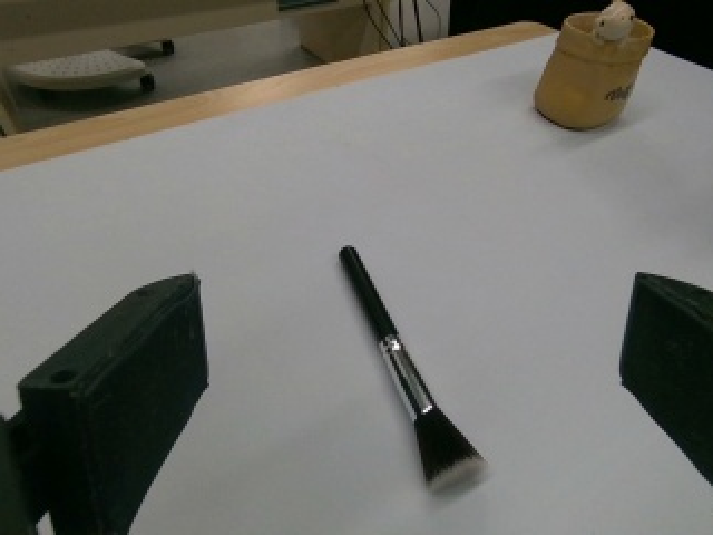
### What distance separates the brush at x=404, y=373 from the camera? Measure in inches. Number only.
9.2

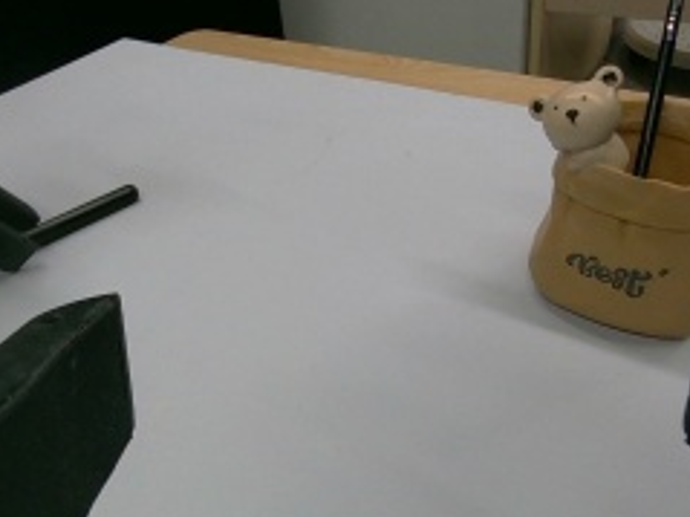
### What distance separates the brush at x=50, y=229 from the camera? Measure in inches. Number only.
15.0

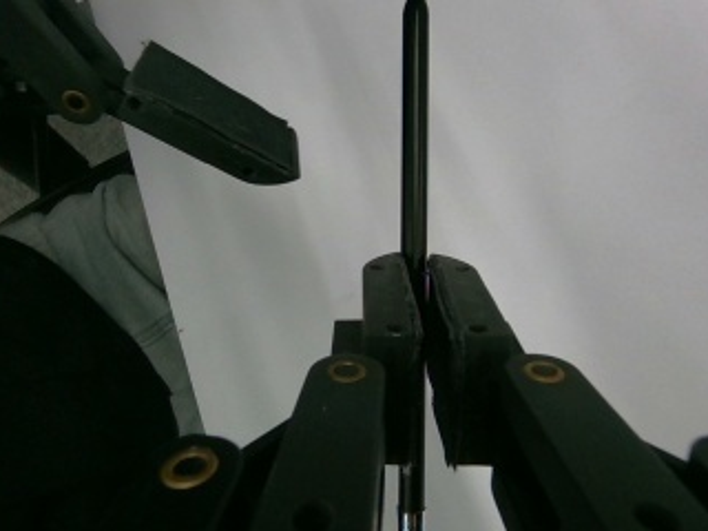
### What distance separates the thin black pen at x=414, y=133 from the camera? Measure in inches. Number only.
3.4

